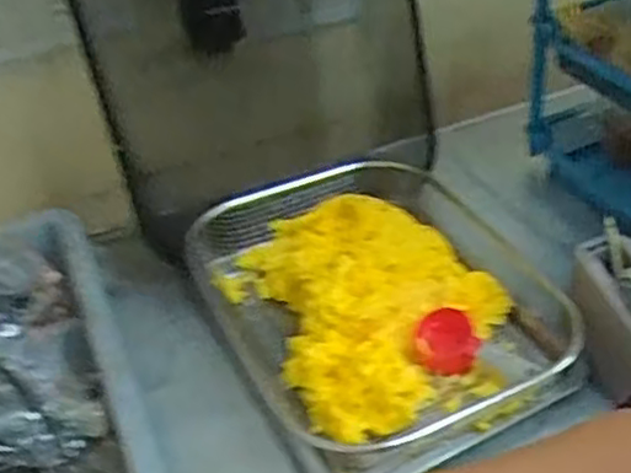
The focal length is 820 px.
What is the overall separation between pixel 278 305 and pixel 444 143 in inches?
13.62

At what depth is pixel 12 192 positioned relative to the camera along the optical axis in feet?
3.207

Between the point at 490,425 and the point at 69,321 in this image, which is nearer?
the point at 490,425

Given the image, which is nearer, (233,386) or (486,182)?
(233,386)

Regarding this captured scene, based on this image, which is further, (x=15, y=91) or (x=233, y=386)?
(x=15, y=91)

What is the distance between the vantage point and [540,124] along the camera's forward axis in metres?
0.965

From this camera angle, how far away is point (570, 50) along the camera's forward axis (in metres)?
0.817

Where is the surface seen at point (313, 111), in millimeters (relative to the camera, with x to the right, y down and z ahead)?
(-1, -166, 1102)

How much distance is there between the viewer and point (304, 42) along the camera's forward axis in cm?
104.1

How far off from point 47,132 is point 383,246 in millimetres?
397

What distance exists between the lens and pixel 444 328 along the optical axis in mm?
747

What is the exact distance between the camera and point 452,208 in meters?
0.873

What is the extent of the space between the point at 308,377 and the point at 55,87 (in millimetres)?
429

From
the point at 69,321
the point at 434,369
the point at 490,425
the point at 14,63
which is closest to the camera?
the point at 490,425

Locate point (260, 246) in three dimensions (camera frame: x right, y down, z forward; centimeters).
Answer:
(-5.6, 1.0, 88.0)

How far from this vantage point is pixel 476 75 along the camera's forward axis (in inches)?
59.36

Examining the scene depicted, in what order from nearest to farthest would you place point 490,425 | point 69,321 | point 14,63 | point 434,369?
point 490,425 → point 434,369 → point 69,321 → point 14,63

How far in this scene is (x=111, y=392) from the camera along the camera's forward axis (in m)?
0.684

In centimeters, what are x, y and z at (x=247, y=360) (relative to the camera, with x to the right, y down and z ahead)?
(-5.6, 10.6, 71.7)

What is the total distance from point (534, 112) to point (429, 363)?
0.565 metres

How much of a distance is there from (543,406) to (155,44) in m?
0.584

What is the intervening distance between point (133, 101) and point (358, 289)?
1.190 ft

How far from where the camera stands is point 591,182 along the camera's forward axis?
0.957 m
